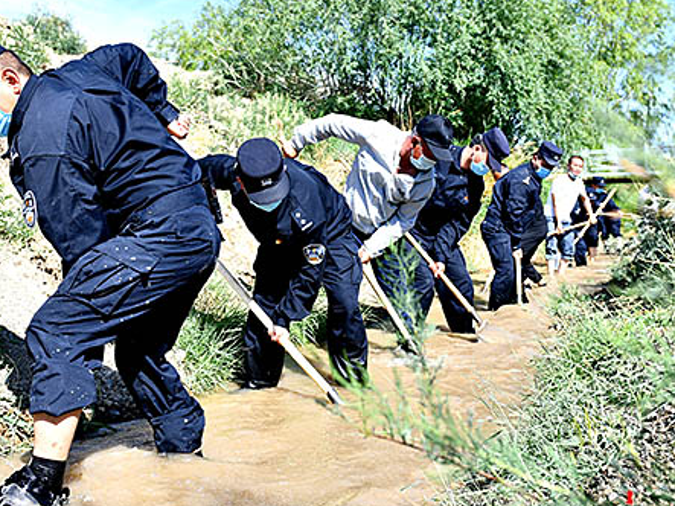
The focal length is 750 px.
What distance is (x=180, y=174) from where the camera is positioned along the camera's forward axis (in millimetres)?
3231

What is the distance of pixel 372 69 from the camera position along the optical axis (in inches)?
536

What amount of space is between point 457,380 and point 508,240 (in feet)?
9.65

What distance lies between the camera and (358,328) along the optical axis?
524 centimetres

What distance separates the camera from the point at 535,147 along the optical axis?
14536 mm

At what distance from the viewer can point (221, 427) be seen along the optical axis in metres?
4.26

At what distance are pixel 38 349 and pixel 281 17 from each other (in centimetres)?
1144

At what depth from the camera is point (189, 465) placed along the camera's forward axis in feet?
11.4

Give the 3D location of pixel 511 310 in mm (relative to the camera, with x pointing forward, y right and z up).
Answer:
(8147, 1863, -614)

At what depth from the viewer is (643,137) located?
4.75 ft

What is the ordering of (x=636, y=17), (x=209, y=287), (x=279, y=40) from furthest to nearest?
1. (x=636, y=17)
2. (x=279, y=40)
3. (x=209, y=287)

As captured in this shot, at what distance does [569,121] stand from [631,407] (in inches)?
478

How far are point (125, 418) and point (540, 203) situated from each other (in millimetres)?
5911

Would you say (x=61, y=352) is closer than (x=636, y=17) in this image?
Yes

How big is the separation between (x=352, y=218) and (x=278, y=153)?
1640mm

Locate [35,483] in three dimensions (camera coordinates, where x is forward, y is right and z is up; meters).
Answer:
(2.78, -1.14, -0.87)

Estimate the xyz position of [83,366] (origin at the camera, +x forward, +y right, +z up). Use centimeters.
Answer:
(289, -99, -44)

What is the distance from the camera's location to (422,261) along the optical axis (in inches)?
260

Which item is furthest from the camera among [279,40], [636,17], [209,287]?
[636,17]

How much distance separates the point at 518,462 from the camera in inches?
73.2

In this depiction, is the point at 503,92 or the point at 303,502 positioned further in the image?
the point at 503,92

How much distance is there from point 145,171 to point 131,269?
1.42 ft

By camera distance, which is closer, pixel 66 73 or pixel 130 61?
pixel 66 73
